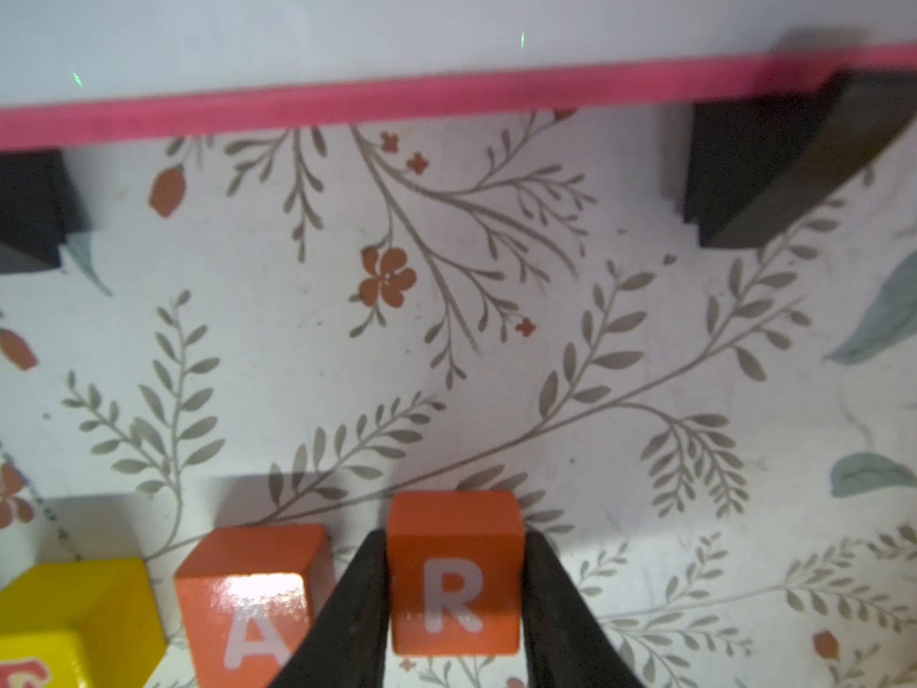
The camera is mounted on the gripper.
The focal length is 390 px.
<question>width of the block at (x=454, y=534)? [inches] Roughly is fine.</question>
<answer>1 inch</answer>
